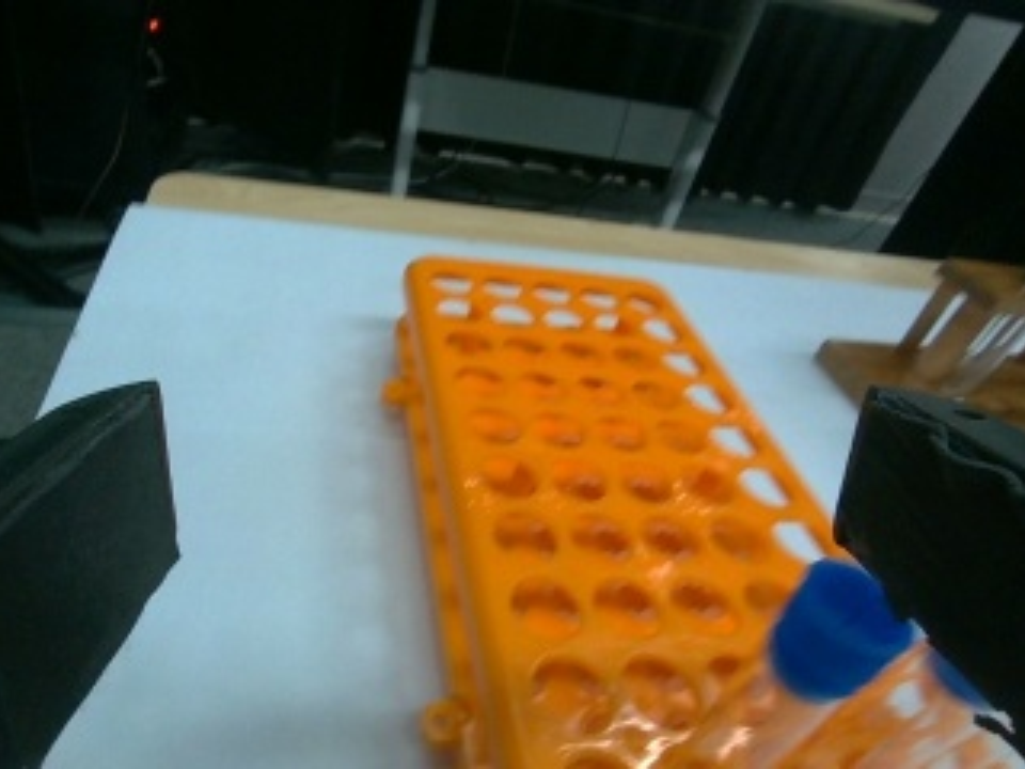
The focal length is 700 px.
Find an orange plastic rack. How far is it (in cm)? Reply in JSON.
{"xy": [619, 507], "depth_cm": 20.7}
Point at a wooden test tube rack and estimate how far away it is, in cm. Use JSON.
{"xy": [1007, 344], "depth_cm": 34.1}
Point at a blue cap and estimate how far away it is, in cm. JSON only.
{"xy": [837, 639], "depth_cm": 9.3}
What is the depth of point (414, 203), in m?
0.514
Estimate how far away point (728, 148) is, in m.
2.331
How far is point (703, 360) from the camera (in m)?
0.284
